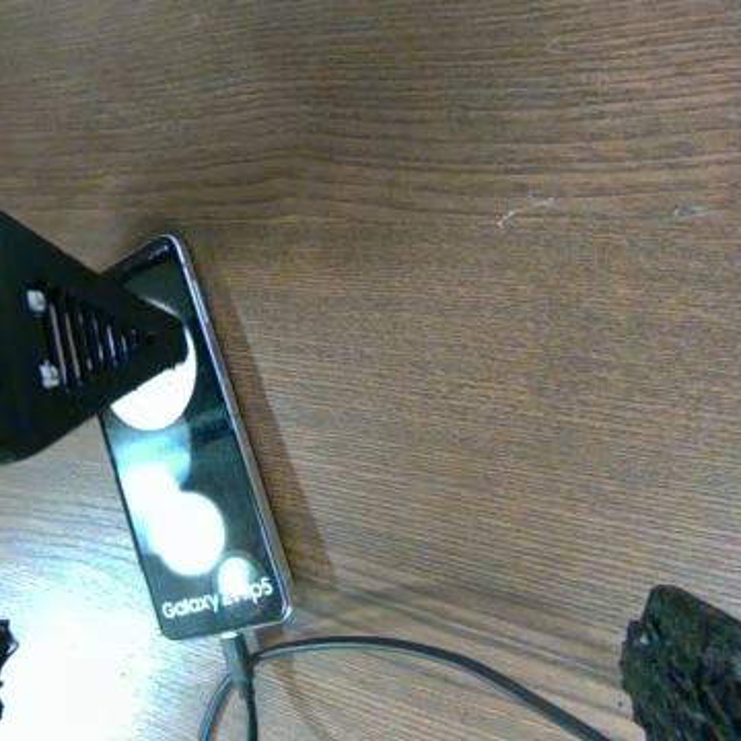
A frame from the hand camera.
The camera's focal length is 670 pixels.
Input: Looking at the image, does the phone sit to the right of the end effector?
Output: No.
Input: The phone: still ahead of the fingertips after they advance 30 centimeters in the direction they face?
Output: No.
